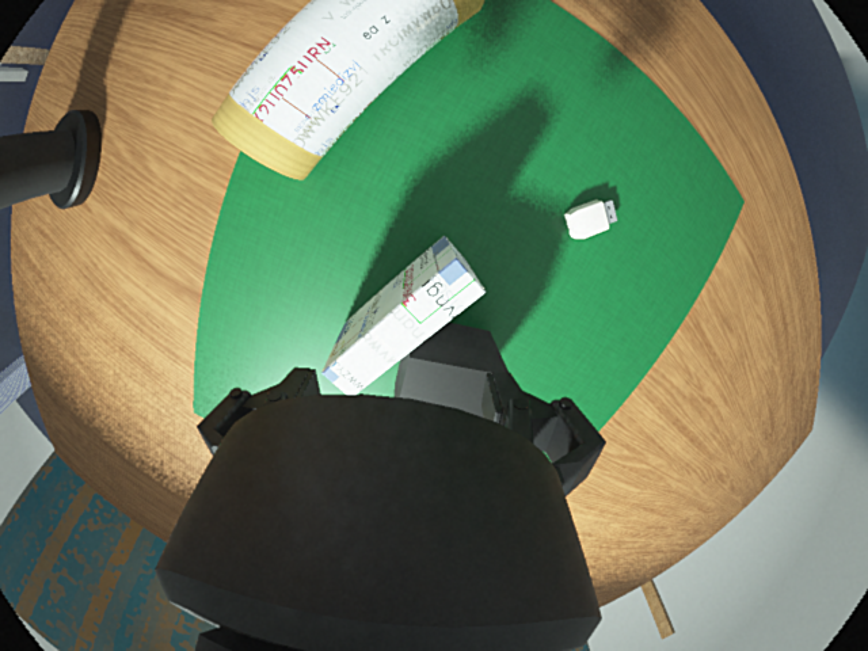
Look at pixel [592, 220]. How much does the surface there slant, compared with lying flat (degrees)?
Approximately 0 degrees.
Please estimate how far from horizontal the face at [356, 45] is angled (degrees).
Approximately 32 degrees.
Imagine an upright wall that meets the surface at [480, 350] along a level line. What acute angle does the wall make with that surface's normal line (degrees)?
Approximately 90 degrees.
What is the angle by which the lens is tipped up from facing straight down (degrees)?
Approximately 25 degrees.
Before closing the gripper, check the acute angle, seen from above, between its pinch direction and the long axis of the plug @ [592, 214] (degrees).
Approximately 25 degrees.
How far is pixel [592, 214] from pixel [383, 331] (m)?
Approximately 0.14 m.
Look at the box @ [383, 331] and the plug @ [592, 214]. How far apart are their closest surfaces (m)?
Approximately 0.07 m.
